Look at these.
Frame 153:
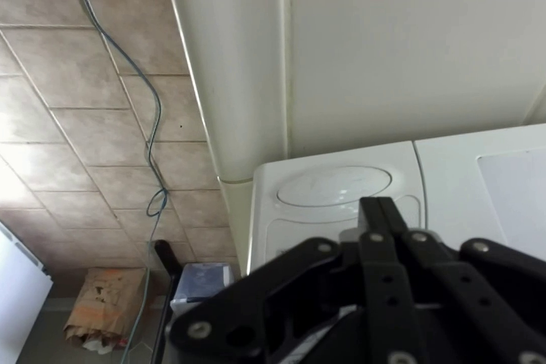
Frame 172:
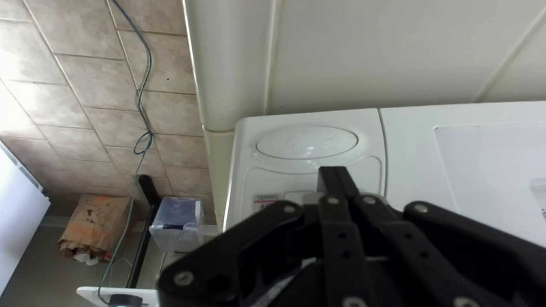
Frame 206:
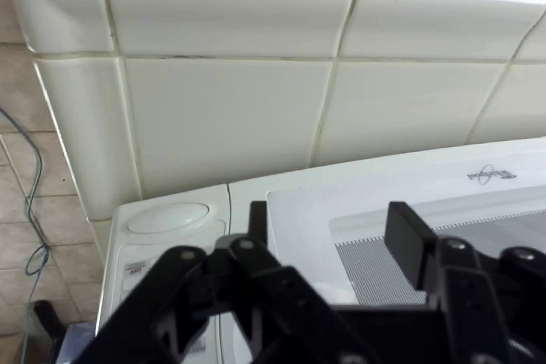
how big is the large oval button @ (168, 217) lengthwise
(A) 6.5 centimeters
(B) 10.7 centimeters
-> A
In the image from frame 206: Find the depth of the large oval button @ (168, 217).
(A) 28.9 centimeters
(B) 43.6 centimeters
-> A
